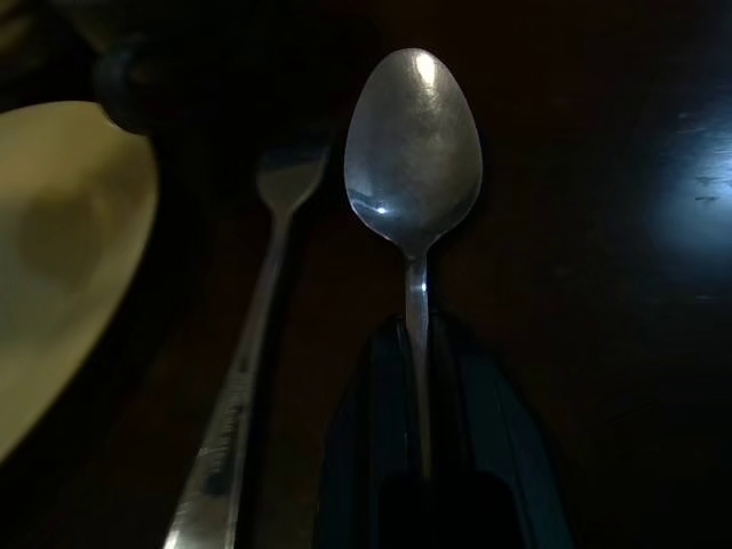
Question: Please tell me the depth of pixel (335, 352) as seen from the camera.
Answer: I'd say 11.3 centimetres.

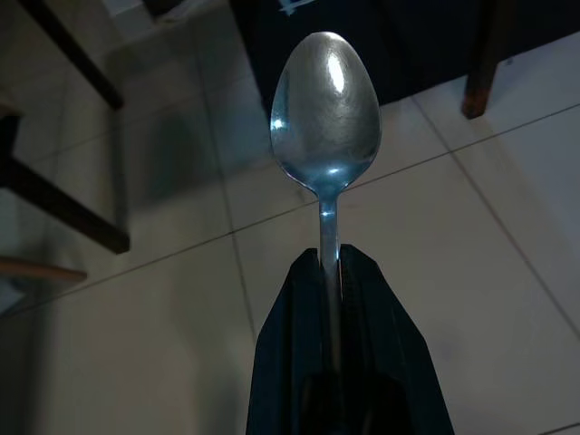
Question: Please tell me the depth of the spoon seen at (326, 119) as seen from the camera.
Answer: I'd say 11.6 centimetres.

